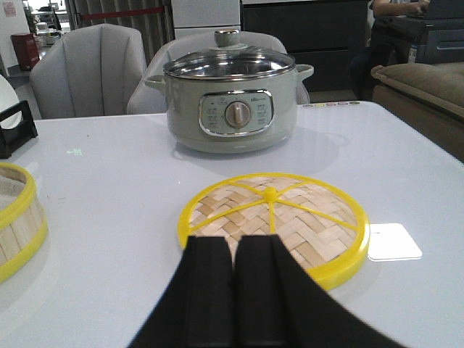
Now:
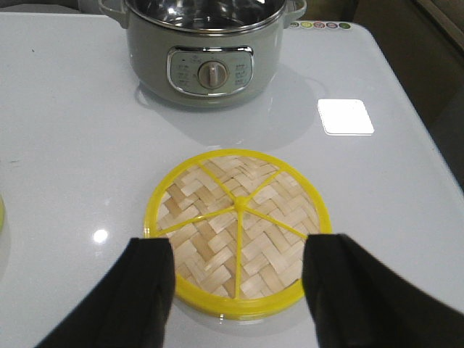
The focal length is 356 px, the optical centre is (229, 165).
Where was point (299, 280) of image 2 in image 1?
[340, 256]
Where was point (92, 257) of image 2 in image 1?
[126, 257]
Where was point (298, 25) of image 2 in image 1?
[312, 106]
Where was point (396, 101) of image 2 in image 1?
[415, 141]
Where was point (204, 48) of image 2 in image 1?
[228, 92]
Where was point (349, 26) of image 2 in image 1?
[358, 103]
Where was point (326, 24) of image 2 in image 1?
[337, 103]
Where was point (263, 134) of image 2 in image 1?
[289, 168]
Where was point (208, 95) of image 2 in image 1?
[235, 134]
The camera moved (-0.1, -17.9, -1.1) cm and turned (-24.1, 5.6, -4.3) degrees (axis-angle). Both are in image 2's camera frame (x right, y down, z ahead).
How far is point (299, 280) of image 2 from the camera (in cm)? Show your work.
In image 1: (340, 256)
Lens distortion: small
With the camera's turn undone = (340, 256) rotated by (24.1, -5.6, 4.3) degrees = (299, 110)
Shift in y = 110 − 280 = -170 px
Pixels from centre = 110 − 165 = -55 px
Depth = (focal length × move down − pixels from centre × move ahead) / shift = (356 × (-17.9) − (-55) × (-1.1)) / (-170) = (-6372.4 − 60.5) / (-170) = -6432.9 / (-170) = 37.8 cm
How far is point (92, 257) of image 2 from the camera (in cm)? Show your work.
In image 1: (126, 257)
Lens distortion: small
With the camera's turn undone = (126, 257) rotated by (24.1, -5.6, 4.3) degrees = (87, 96)
Shift in y = 96 − 257 = -161 px
Pixels from centre = 96 − 165 = -69 px
Depth = (focal length × move down − pixels from centre × move ahead) / shift = (356 × (-17.9) − (-69) × (-1.1)) / (-161) = (-6372.4 − 75.9) / (-161) = -6448.3 / (-161) = 40.1 cm
